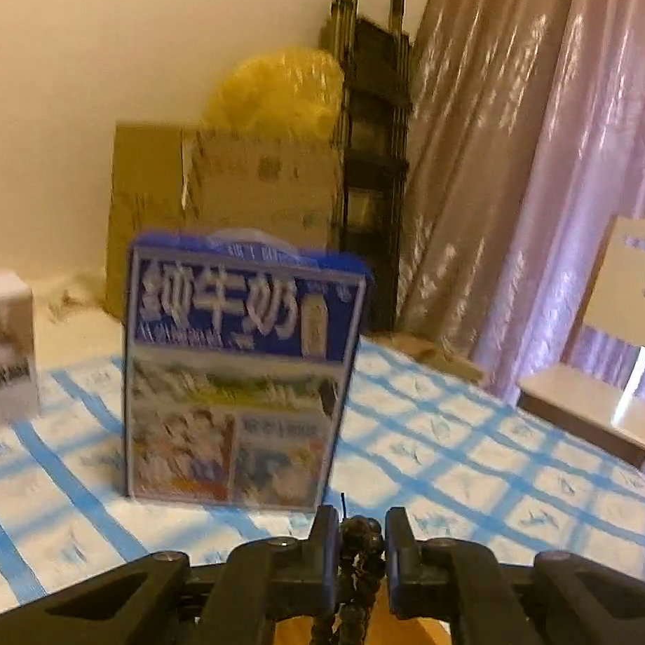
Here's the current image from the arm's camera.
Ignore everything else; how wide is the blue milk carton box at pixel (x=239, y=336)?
0.221 m

